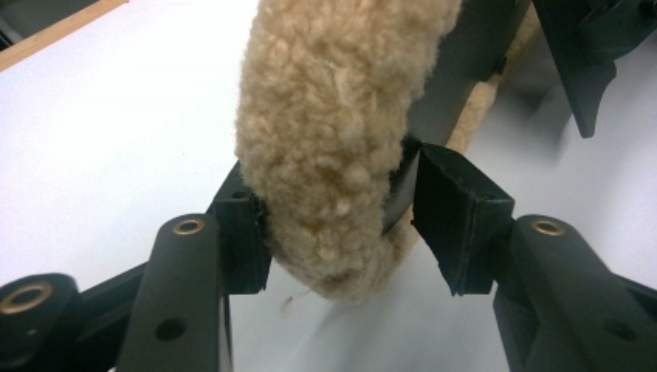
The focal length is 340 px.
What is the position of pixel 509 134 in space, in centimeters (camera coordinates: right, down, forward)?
(9.5, -2.7, 17.6)

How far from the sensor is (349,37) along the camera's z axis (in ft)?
0.22

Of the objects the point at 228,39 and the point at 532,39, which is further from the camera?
the point at 228,39

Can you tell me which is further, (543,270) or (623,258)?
(623,258)

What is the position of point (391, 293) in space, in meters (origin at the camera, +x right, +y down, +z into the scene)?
(0.025, 0.043, 0.134)

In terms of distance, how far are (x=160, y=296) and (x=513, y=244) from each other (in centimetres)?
7.2

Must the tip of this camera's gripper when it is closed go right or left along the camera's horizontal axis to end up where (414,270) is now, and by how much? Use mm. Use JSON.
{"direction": "right", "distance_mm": 30}

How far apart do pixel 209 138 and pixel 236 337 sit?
12.0 centimetres

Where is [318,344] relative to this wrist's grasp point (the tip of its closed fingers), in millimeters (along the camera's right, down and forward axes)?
(-9, 65, 19)

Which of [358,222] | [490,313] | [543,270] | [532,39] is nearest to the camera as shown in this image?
[543,270]

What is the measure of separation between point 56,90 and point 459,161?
1.021 feet

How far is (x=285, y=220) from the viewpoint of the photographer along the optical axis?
8.4 centimetres

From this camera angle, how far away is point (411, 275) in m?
0.14

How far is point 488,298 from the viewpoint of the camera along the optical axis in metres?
0.13

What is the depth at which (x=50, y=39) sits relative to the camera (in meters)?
0.32

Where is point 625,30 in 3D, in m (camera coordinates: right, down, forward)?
(0.121, -0.064, 0.136)

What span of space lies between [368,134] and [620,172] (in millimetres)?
148

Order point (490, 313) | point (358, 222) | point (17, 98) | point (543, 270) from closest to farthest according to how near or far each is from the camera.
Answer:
point (543, 270), point (358, 222), point (490, 313), point (17, 98)

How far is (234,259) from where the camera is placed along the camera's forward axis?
84 millimetres

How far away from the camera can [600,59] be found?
144mm

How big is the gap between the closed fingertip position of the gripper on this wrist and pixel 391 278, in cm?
5.6

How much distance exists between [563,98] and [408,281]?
0.14m

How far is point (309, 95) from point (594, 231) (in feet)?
0.45

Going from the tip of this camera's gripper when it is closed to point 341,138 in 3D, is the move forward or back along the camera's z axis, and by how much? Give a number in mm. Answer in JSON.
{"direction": "back", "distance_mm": 36}

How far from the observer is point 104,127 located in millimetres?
226

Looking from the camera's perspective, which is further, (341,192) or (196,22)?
(196,22)

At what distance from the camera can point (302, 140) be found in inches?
2.89
